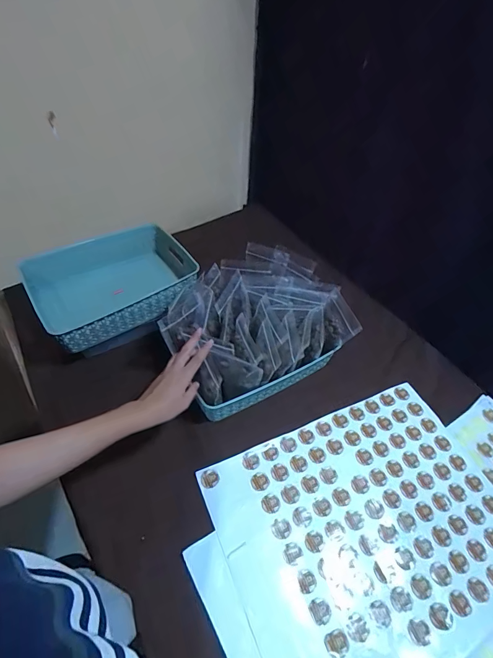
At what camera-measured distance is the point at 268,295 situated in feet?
2.239

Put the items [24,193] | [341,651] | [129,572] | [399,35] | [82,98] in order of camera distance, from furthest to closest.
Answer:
[399,35] → [24,193] → [129,572] → [341,651] → [82,98]

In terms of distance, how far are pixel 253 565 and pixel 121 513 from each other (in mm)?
219

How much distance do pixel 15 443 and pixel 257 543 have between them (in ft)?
1.242

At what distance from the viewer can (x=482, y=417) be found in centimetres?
72.7

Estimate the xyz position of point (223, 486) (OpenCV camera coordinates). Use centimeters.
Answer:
(-4.0, 26.9, 61.7)

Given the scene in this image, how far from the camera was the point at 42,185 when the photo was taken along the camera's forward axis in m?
0.632

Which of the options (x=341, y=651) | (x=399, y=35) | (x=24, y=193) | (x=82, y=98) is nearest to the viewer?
(x=82, y=98)

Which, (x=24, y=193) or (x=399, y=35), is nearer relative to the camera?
(x=24, y=193)

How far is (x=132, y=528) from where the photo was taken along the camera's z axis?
56.2 cm

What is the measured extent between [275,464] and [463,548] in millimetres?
321

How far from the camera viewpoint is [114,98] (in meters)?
0.428

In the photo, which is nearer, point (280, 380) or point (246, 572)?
point (246, 572)

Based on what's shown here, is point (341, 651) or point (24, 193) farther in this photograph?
point (24, 193)

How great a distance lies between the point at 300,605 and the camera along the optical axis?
1.709ft

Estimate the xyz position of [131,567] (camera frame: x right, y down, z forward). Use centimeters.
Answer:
(-17.4, 36.0, 54.6)

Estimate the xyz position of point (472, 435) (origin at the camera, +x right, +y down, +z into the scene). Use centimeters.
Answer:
(44.0, 20.8, 70.3)

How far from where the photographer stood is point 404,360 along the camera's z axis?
822 millimetres

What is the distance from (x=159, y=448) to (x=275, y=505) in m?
0.219

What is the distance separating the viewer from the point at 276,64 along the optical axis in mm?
964

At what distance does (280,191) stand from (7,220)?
0.693 meters

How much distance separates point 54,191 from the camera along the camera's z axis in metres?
0.652

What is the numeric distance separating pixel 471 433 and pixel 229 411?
1.563 ft
